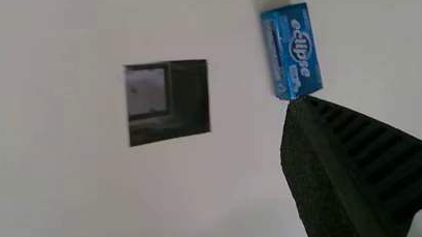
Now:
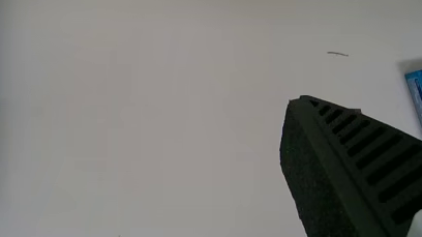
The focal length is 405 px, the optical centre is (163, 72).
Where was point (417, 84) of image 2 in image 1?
[272, 28]
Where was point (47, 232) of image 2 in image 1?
out of view
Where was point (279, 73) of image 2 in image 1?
[104, 17]
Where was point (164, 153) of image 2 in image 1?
out of view
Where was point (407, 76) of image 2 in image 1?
[262, 16]
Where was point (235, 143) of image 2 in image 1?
[40, 118]
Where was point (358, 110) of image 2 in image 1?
[204, 61]
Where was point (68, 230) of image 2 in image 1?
out of view
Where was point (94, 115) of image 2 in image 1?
out of view
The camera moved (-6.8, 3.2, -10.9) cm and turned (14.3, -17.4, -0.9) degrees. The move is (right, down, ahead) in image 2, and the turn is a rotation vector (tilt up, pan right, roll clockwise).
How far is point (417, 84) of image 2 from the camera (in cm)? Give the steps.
Same point in image 1: (272, 28)
Lens distortion: small
With the camera's turn undone = (272, 28) rotated by (-14.3, 17.4, 0.9) degrees = (422, 135)
Disparity in y = 135 - 84 = 51 px
Pixels from centre = 135 - 72 = 63 px
Depth = (focal length * move down - pixels from centre * move ahead) / disparity = (405 * 3.2 - 63 * (-10.9)) / 51 = (1296 - (-686.7)) / 51 = 1982.7 / 51 = 38.9 cm
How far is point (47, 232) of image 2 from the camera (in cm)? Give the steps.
Same point in image 1: out of view, so can't triangulate
Depth: about 33.9 cm
